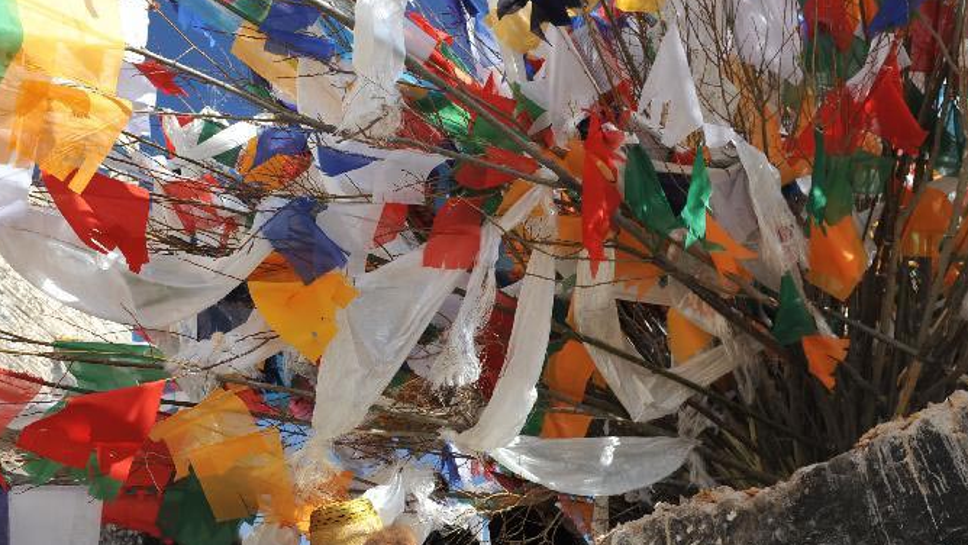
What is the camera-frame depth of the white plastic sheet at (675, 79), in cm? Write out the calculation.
Opposite edges: (669, 25), (698, 132)
Physical span parallel to the image plane ≈ 29.0 cm
Apparent span = sqrt((698 - 669)^2 + (132 - 25)^2) = 111 px
Focal length ≈ 1280 px
Distance from the camera = focal length * physical span / apparent span = 1280 * 29.0 / 111 = 334.4 cm
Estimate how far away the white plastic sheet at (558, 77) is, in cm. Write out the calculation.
Opposite edges: (548, 26), (560, 142)
Physical span parallel to the image plane ≈ 33.0 cm
Apparent span = sqrt((560 - 548)^2 + (142 - 26)^2) = 117 px
Distance from the camera = focal length * physical span / apparent span = 1280 * 33.0 / 117 = 361.0 cm
